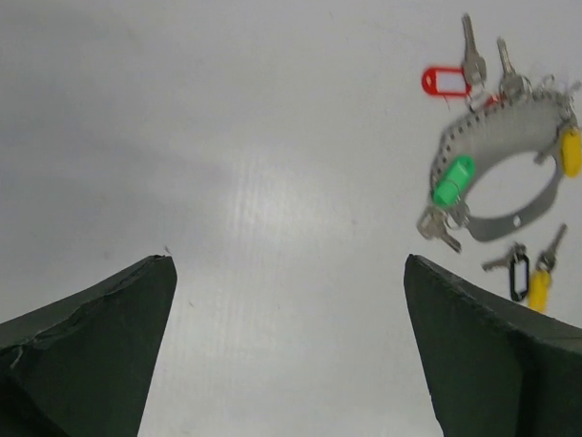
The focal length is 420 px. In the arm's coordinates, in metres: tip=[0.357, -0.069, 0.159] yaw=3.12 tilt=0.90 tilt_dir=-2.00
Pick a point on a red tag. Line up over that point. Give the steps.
Red tag: pixel (444, 83)
Where the gripper would land: (195, 227)
Error right in the picture ~ 0.190 m
Error up in the picture ~ 0.108 m
Picture right, in the arm's axes = (cos(yaw), sin(yaw)) = (cos(3.12), sin(3.12)) = (-1.000, 0.022)
Picture up, in the arm's axes = (-sin(yaw), cos(yaw)) = (-0.022, -1.000)
Move = error right * picture right + error up * picture up = 0.190 * (-1.000, 0.022) + 0.108 * (-0.022, -1.000) = (-0.192, -0.104) m
Goal = tip + move = (0.357, -0.069) + (-0.192, -0.104) = (0.165, -0.173) m
Length of the move = sqrt((-0.192)**2 + (-0.104)**2) = 0.218 m
Lined up before the move (within 0.02 m)? 0.218 >= 0.02, so no
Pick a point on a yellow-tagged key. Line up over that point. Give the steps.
Yellow-tagged key: pixel (572, 141)
Where the gripper would land: (195, 227)
Error right in the picture ~ 0.340 m
Error up in the picture ~ 0.069 m
Picture right, in the arm's axes = (cos(yaw), sin(yaw)) = (cos(3.12), sin(3.12)) = (-1.000, 0.022)
Picture up, in the arm's axes = (-sin(yaw), cos(yaw)) = (-0.022, -1.000)
Move = error right * picture right + error up * picture up = 0.340 * (-1.000, 0.022) + 0.069 * (-0.022, -1.000) = (-0.342, -0.062) m
Goal = tip + move = (0.357, -0.069) + (-0.342, -0.062) = (0.015, -0.131) m
Length of the move = sqrt((-0.342)**2 + (-0.062)**2) = 0.348 m
Lined up before the move (within 0.02 m)? 0.348 >= 0.02, so no
